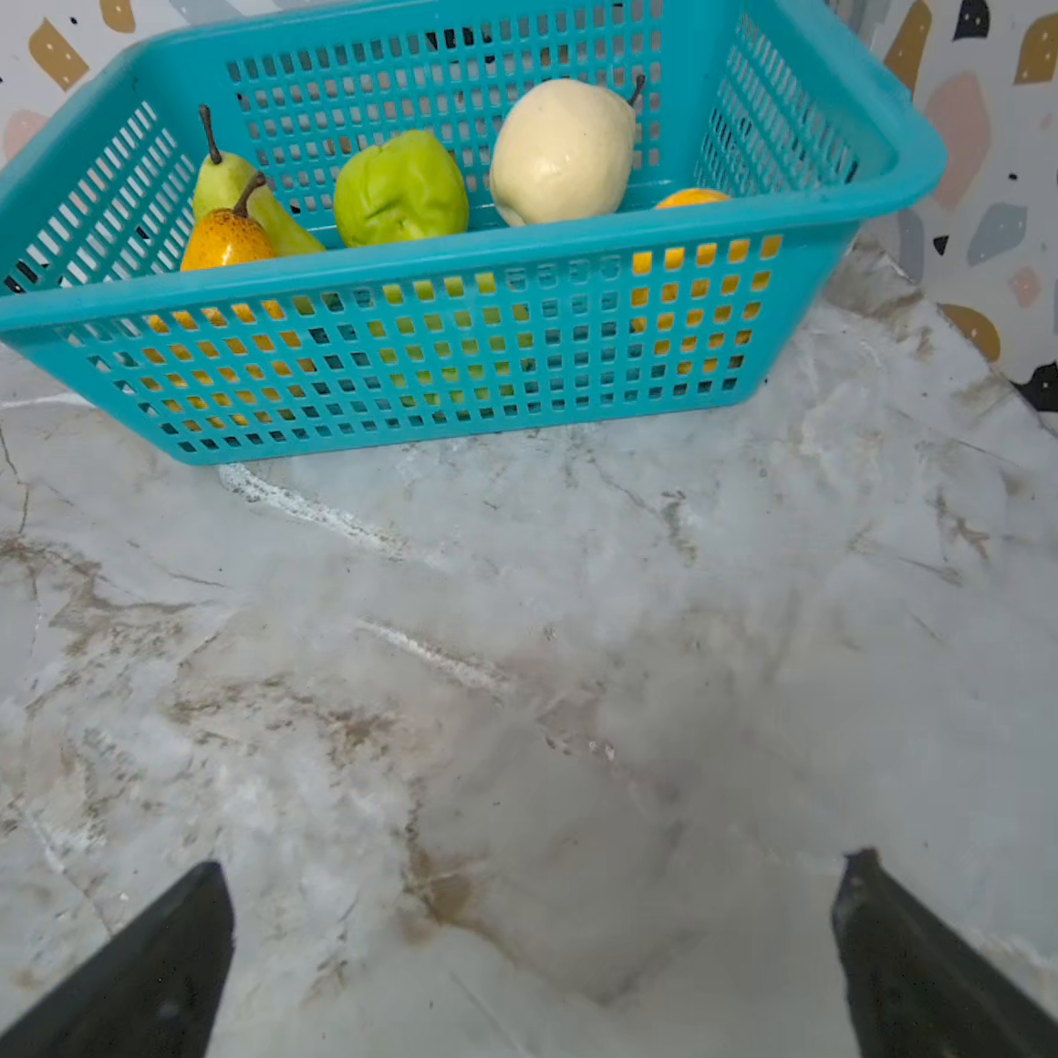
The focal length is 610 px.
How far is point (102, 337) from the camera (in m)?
0.21
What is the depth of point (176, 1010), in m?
0.08
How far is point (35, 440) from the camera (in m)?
0.33
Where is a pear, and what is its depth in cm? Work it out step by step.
Pixel: (563, 150)
Edge pixels: (493, 153), (633, 149)
Span in the image = √((633 − 493)² + (153 − 149)²) = 140 px
Actual span ≈ 7.2 cm
Depth = focal length × actual span / span in the image = 610 × 7.2 / 140 = 31.4 cm
